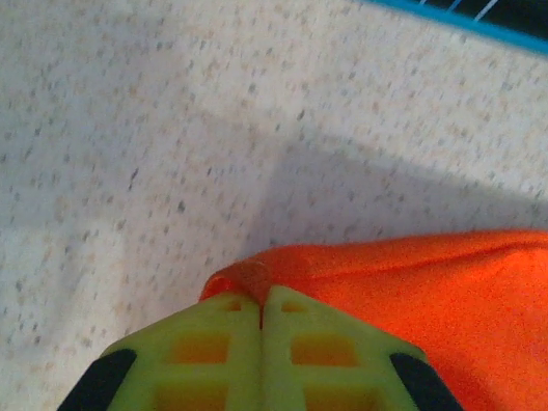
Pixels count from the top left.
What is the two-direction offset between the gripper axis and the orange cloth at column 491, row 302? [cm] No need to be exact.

11 centimeters to the right and 7 centimeters down.

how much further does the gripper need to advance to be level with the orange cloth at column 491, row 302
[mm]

75 millimeters.

